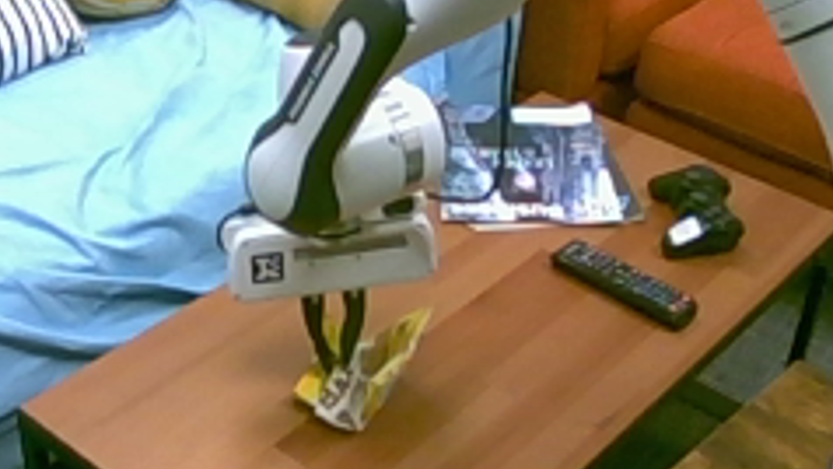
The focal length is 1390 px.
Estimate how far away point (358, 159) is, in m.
1.12
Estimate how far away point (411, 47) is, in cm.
100.7
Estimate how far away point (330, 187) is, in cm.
109.4
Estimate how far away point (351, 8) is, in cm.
101.8
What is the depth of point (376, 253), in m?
1.31
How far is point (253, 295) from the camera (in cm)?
131.0
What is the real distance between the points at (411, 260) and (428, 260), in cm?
1.7
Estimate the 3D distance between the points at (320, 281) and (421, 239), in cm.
10.4
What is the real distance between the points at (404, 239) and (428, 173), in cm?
14.8
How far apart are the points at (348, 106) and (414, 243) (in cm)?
29.3
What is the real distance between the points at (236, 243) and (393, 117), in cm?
21.8
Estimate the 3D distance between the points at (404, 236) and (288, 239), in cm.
11.1
